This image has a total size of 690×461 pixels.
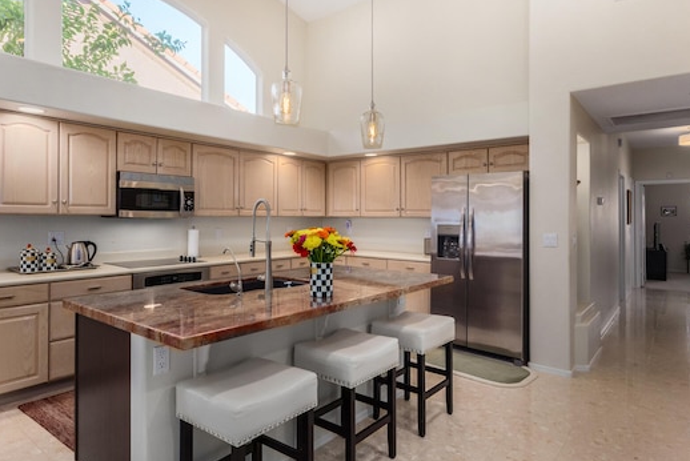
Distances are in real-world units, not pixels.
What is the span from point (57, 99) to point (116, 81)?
0.53m

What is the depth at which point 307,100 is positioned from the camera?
640 centimetres

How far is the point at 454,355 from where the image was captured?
4.35m

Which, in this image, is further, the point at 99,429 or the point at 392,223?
the point at 392,223

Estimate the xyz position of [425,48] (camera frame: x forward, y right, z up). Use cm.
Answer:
(531, 99, 226)

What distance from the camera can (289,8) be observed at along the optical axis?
19.5 feet

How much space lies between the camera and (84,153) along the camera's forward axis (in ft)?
11.8

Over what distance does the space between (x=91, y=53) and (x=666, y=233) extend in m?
13.0

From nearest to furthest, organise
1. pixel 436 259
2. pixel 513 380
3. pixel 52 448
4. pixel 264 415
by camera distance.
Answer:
pixel 264 415 → pixel 52 448 → pixel 513 380 → pixel 436 259

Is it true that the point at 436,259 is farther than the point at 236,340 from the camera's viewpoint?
Yes

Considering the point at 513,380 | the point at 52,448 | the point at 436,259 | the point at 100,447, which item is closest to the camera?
the point at 100,447

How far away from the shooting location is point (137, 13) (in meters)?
4.30

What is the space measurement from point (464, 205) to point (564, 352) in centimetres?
157

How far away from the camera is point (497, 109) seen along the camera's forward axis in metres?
4.42

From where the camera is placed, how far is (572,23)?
376cm

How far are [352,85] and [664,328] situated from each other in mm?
5012

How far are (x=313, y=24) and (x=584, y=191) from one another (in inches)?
169

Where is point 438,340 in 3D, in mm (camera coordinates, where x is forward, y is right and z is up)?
(2904, 617, -725)

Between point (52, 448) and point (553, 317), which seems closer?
point (52, 448)

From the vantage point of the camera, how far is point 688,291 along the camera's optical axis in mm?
8324

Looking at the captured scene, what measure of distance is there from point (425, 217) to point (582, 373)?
2289 mm

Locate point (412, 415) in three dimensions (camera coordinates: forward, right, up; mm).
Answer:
(3052, 461, -1277)

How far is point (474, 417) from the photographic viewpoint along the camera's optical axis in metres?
3.03
